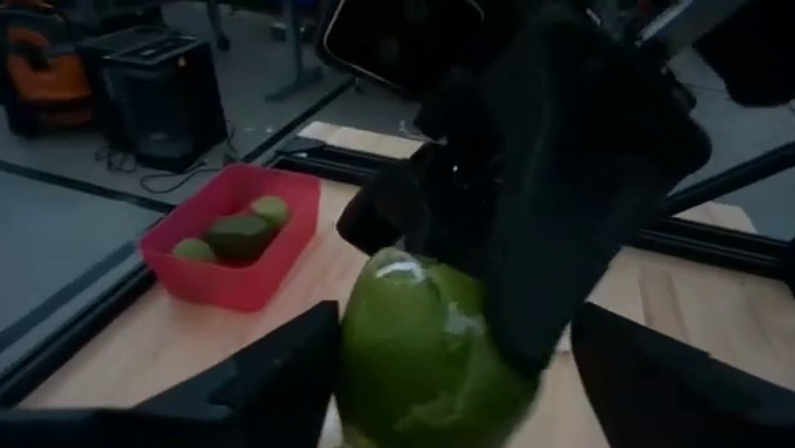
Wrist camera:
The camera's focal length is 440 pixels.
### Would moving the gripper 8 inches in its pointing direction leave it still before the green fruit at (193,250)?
Yes

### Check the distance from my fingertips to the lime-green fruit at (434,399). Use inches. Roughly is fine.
About 1 inch

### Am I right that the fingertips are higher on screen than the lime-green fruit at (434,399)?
Yes

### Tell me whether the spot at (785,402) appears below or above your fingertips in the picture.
Below

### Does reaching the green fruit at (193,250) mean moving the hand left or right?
Left

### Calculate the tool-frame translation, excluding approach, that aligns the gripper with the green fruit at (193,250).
Left 9.5 inches, down 3.7 inches

